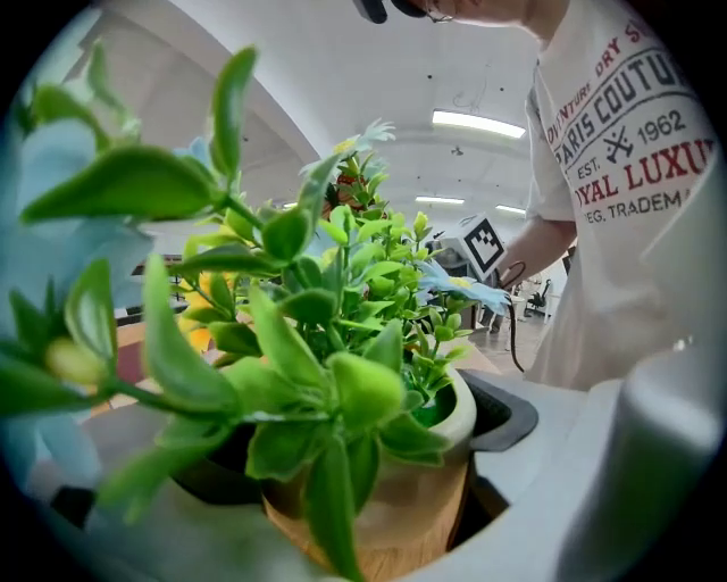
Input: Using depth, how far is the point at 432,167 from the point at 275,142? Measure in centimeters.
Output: About 332.6 cm, straight-line.
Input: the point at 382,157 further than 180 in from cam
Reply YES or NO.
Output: NO
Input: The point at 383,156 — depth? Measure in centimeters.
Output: Maybe 302.9 cm.
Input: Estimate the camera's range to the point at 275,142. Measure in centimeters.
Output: Looks like 249.7 cm.
